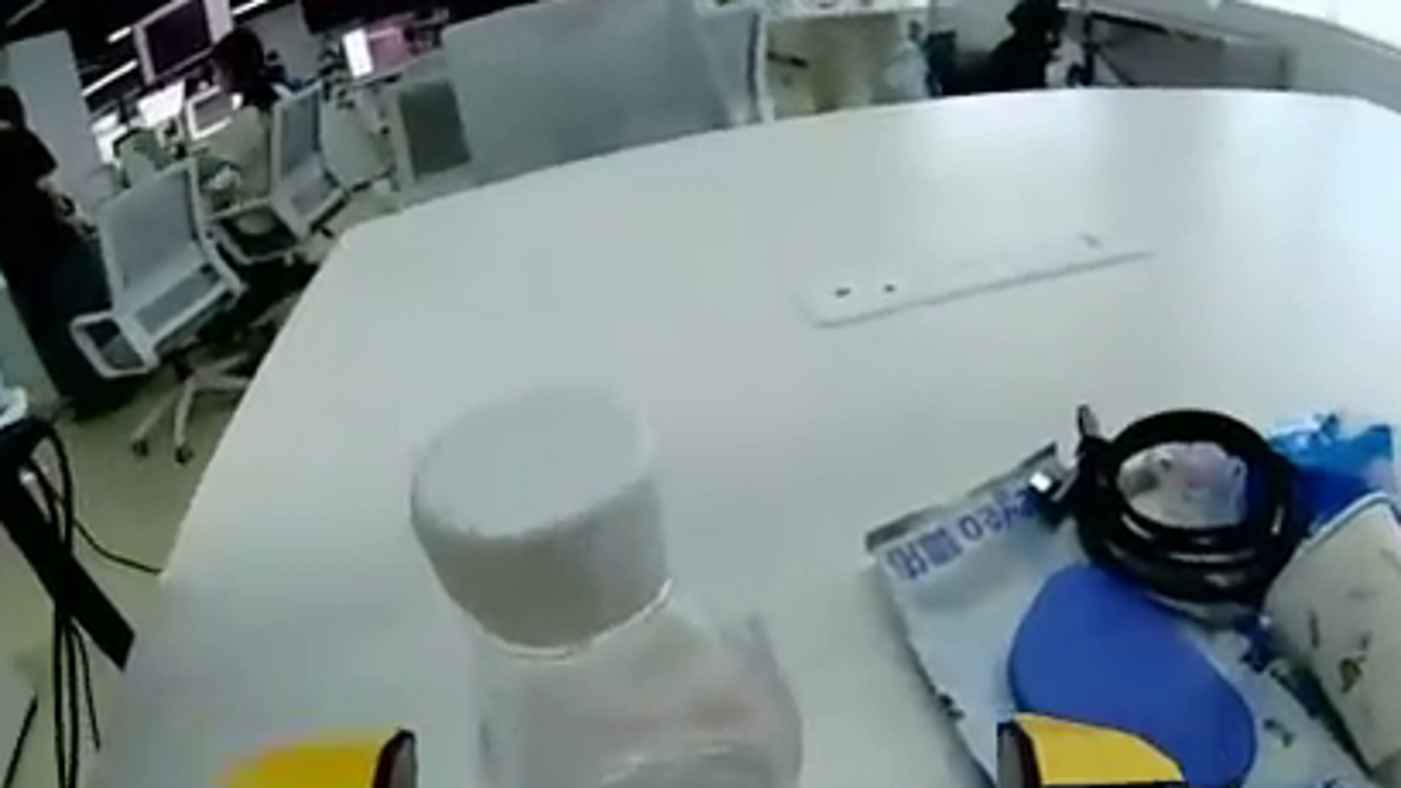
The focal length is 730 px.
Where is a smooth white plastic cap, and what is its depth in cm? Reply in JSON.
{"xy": [532, 501], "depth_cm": 7.7}
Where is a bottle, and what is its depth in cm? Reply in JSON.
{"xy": [638, 741], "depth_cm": 9.3}
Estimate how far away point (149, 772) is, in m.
0.238
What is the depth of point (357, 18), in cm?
262.2
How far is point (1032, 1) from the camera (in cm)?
200.6
